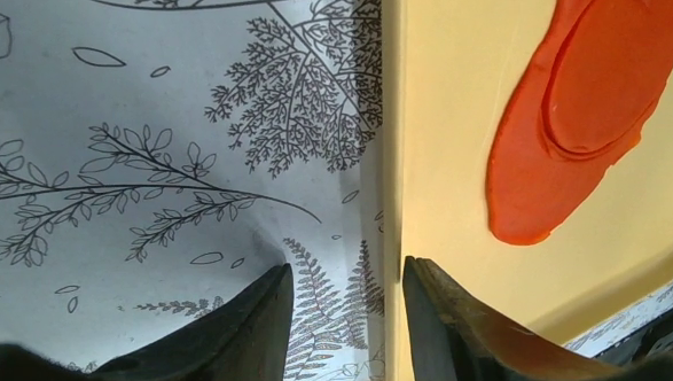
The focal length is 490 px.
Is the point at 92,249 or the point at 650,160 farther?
the point at 650,160

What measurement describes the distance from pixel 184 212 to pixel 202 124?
0.024 metres

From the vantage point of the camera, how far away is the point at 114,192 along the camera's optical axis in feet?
0.367

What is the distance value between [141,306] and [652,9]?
17.7 cm

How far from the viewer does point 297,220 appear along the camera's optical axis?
14.2 cm

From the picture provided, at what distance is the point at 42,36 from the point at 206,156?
0.132ft

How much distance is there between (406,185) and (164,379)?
10.6cm

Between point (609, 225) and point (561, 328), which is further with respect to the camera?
point (561, 328)

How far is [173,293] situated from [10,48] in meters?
0.072

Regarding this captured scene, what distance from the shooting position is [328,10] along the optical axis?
11.1 centimetres

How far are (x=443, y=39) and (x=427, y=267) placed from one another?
0.191 feet

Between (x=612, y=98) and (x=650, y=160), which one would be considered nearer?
(x=612, y=98)

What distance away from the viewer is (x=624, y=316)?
0.329 metres

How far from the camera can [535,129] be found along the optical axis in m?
0.160

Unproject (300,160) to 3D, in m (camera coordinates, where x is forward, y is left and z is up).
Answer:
(0.130, 0.009, 0.008)

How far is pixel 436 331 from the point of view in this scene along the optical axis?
8.9 centimetres

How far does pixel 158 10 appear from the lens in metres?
0.095

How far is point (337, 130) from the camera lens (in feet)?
0.426

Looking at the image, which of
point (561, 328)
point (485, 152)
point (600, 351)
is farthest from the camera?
point (600, 351)

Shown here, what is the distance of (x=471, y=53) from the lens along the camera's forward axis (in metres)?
0.132

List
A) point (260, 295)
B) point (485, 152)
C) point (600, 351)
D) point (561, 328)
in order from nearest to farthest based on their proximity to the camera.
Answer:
point (260, 295), point (485, 152), point (561, 328), point (600, 351)

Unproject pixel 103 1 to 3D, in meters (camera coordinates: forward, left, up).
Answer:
(0.091, 0.042, 0.034)

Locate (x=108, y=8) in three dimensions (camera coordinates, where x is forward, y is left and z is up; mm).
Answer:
(92, 41, 33)
